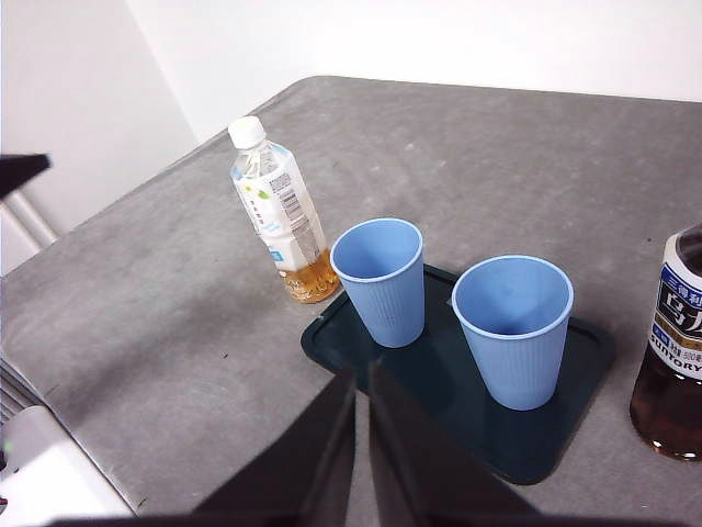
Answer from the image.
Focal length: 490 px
breadth of the pale bottle (cm): 6.2
the tray camera range (cm): 37.8
camera-to-pale bottle distance (cm): 46.8
